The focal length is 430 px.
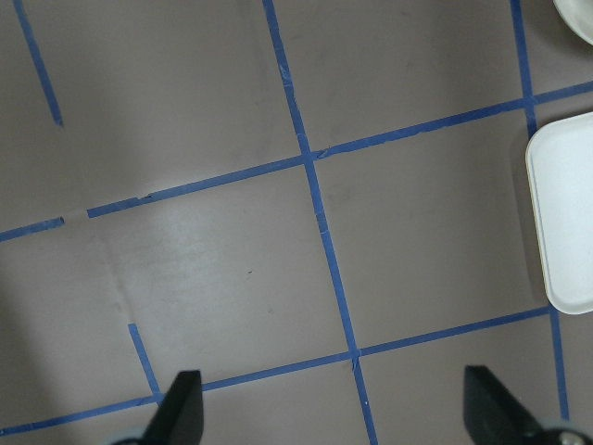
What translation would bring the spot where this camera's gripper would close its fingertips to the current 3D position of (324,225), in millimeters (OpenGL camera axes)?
(17, 54, -319)

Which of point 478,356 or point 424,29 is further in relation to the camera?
point 478,356

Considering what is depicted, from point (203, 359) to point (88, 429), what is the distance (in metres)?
0.182

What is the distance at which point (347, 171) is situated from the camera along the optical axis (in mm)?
465

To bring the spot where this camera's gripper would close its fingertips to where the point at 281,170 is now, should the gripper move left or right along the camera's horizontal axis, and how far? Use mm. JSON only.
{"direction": "left", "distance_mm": 30}

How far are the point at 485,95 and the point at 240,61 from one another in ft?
0.836

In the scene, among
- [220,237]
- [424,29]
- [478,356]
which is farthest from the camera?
[478,356]

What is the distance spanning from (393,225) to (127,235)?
297 mm

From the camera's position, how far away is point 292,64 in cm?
44.0

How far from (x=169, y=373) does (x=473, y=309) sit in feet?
1.216

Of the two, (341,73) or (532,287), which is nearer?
(341,73)

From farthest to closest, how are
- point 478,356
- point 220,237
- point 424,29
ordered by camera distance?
point 478,356
point 220,237
point 424,29

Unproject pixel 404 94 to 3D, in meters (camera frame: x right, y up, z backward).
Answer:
(0.110, 0.133, -0.446)

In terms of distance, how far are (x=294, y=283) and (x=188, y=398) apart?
36.8 centimetres

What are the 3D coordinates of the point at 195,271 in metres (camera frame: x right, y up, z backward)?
(-0.118, -0.055, -0.492)

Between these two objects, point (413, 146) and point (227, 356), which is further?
point (227, 356)

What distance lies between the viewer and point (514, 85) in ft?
1.457

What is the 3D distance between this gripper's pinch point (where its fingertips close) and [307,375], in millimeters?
383

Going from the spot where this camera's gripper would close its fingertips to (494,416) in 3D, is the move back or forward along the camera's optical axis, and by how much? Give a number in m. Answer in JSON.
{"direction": "back", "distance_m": 0.038}

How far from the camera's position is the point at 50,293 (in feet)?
1.637

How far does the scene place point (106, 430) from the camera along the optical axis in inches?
21.35

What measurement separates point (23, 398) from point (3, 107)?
35.1 cm

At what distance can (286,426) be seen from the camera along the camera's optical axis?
539 mm

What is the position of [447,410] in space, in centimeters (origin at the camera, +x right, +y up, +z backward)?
(18.5, -23.2, -53.2)

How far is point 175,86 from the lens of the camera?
44.6 cm

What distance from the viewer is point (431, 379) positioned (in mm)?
522

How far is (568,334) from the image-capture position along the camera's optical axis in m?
0.508
